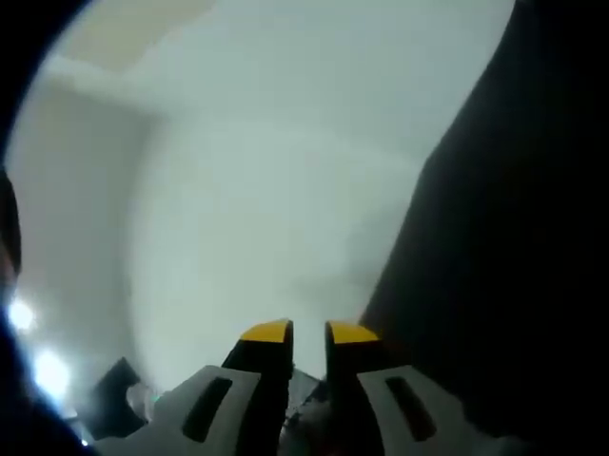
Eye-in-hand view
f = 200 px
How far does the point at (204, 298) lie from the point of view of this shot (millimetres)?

761 mm.

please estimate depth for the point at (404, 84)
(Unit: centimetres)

Looks like 25 cm.

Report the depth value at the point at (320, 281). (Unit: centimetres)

Roughly 62 cm.

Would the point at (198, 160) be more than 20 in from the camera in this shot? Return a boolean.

True

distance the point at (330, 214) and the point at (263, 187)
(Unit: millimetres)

I'd say 252 mm.

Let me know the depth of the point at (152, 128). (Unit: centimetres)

Its depth is about 89 cm.

